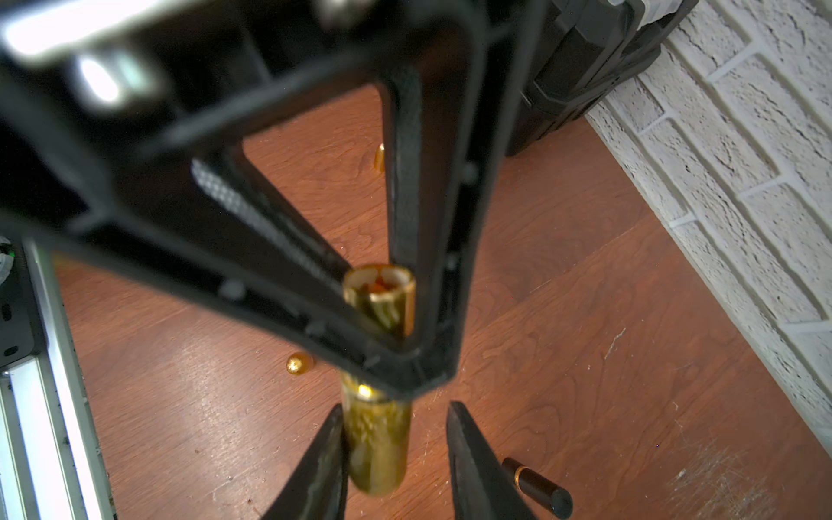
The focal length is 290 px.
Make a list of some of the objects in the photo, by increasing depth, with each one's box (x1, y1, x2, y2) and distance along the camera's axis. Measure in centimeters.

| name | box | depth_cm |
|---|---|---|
| black cylinder | [502, 458, 573, 519] | 23.3 |
| black plastic case | [507, 0, 698, 156] | 27.1 |

